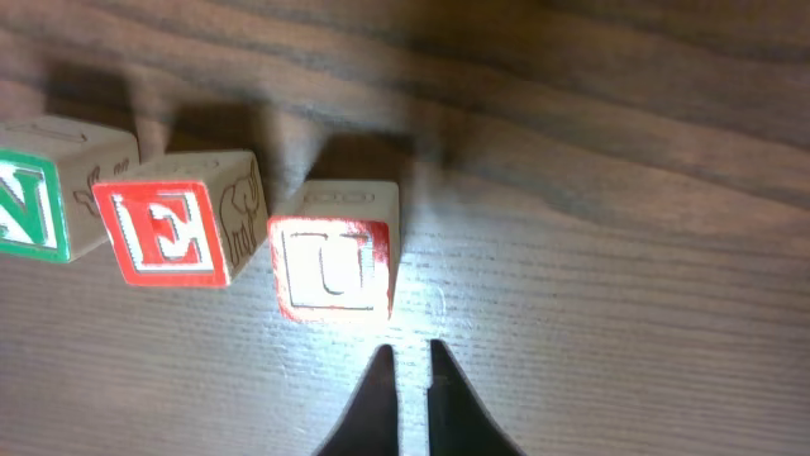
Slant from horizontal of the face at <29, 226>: 1°
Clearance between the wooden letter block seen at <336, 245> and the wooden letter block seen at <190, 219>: 1.1cm
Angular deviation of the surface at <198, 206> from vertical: 90°
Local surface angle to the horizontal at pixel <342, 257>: 2°
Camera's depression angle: 66°
